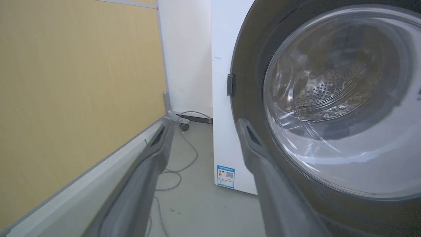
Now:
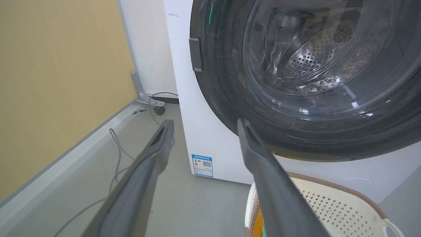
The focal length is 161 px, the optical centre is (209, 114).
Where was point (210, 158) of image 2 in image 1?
[233, 170]
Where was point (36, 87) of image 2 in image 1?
[94, 101]
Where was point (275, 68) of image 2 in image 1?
[289, 97]
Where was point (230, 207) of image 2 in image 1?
[249, 217]
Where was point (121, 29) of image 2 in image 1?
[159, 57]
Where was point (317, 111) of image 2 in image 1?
[327, 133]
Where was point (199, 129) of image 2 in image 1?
[227, 143]
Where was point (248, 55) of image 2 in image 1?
[271, 86]
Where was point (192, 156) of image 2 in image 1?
[217, 166]
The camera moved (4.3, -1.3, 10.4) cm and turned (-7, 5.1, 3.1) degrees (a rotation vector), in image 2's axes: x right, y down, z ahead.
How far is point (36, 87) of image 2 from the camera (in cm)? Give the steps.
In image 1: (94, 101)
Lens distortion: too large to triangulate
Depth ≈ 54.4 cm
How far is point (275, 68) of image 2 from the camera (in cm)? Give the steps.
In image 1: (289, 97)
Lens distortion: small
Without the rotation = (289, 97) rotated by (7, -5.1, -3.1) degrees = (272, 74)
Parallax in y = 74 − 68 = 6 px, too small to triangulate
Depth ≈ 36.2 cm
